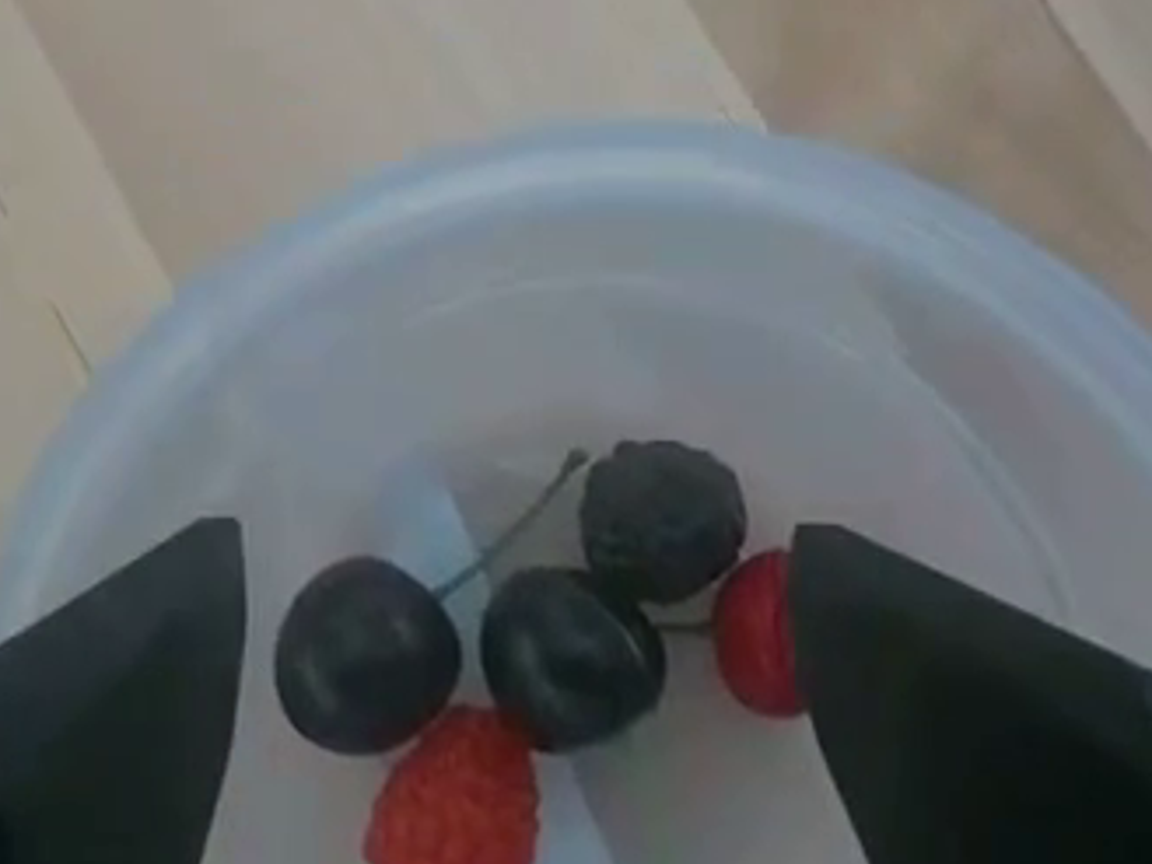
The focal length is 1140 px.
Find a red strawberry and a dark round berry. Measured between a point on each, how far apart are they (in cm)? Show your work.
Red strawberry: at (449, 841), depth ≈ 14.7 cm
Dark round berry: at (660, 508), depth ≈ 15.3 cm
Difference across the image ≈ 5.1 cm
Depth difference = 15.3 - 14.7 = 0.6 cm
Distance = sqrt(difference across the image^2 + depth difference^2) = sqrt(5.1^2 + 0.6^2) = 5.1 cm
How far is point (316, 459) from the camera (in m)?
0.171
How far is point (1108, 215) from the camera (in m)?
0.170
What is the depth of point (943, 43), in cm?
17.5
